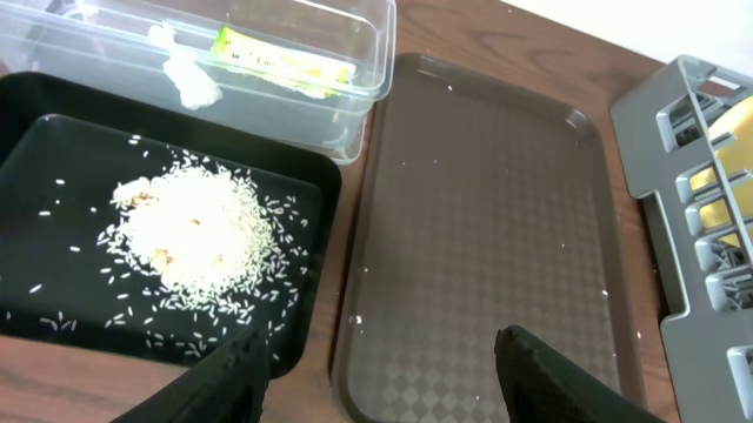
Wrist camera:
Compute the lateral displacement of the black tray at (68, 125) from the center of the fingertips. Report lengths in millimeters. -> 268 millimetres left to line up with the black tray at (68, 125).
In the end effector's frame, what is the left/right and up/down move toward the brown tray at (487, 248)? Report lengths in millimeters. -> The alignment correction needed for the brown tray at (487, 248) in the gripper frame is 111 millimetres right and 135 millimetres down.
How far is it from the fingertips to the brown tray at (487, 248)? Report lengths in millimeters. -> That's about 320 millimetres.
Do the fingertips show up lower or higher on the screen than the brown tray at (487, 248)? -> The fingertips are lower in the photo.
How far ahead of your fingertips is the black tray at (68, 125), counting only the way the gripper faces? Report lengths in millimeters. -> Approximately 255 millimetres.
